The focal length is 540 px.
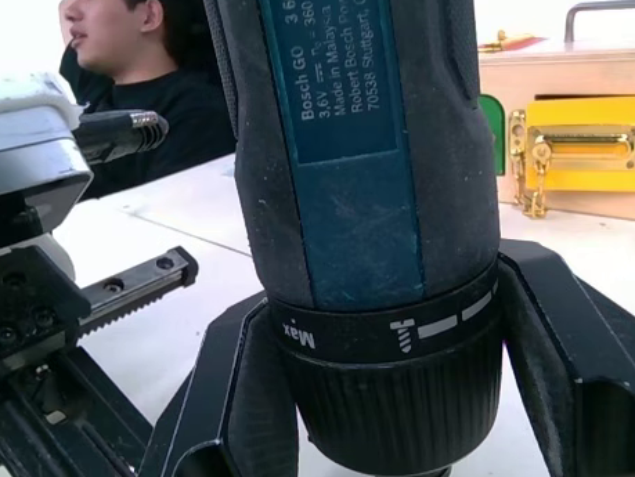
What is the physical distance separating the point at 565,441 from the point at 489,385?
24 mm

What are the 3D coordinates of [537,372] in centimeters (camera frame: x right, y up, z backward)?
(2.8, -1.7, -6.7)

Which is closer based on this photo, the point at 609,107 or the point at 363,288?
the point at 363,288

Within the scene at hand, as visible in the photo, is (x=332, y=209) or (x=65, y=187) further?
(x=65, y=187)

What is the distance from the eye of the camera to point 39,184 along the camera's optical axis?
0.106m

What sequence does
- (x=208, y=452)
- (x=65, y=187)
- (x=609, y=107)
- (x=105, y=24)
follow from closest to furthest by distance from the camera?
(x=208, y=452)
(x=65, y=187)
(x=609, y=107)
(x=105, y=24)

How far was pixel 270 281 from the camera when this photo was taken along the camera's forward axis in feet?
0.255

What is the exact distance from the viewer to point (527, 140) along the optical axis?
377 millimetres

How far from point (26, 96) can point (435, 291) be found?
0.283 feet

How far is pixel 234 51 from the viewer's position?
2.69 inches

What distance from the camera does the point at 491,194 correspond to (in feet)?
0.245

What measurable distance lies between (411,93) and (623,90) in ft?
1.109

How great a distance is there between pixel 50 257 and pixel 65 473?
0.062 metres

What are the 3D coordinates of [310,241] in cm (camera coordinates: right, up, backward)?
(-0.1, 0.0, -7.1)

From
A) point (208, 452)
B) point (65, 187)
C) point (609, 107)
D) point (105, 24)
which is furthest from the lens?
point (105, 24)

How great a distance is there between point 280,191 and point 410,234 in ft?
0.058

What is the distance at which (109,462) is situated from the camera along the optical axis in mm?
118

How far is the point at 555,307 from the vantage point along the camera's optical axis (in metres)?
0.067

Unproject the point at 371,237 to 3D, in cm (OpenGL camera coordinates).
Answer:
(0.7, 0.0, -6.9)

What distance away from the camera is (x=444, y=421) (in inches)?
3.16

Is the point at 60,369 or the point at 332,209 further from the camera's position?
the point at 60,369

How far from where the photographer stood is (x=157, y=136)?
0.151 meters

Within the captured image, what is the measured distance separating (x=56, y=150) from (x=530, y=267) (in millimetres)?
91
